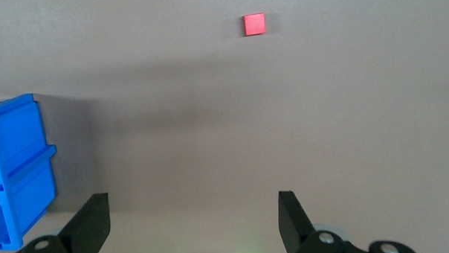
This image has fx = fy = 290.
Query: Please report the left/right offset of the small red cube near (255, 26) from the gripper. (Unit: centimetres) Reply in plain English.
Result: Approximately 8.7 cm to the right.
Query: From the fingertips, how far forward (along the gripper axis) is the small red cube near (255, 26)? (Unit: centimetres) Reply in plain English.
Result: Roughly 35.8 cm ahead of the tips.
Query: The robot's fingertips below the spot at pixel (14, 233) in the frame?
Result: No.
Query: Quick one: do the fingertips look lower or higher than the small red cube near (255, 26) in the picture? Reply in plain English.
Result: In the picture, the fingertips appear lower than the small red cube near (255, 26).
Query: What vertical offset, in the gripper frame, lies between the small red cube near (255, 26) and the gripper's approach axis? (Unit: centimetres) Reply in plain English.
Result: I'd say 13.6 cm up.
